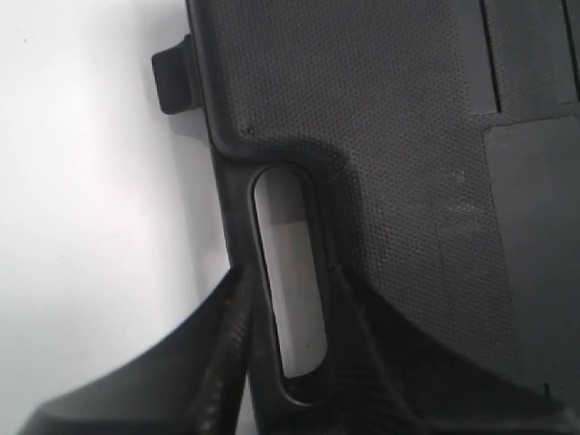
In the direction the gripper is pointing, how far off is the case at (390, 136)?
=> ~2.9 in.
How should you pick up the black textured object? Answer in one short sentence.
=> Grip it firmly by the bar beside its cut-out and lift it steadily.
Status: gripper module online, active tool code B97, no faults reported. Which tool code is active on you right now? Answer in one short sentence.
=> The active tool code is B97.
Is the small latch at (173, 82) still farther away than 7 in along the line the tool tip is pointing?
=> No.
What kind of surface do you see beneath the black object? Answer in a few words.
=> A plain white surface.
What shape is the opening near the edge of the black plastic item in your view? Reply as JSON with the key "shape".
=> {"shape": "elongated rounded slot"}
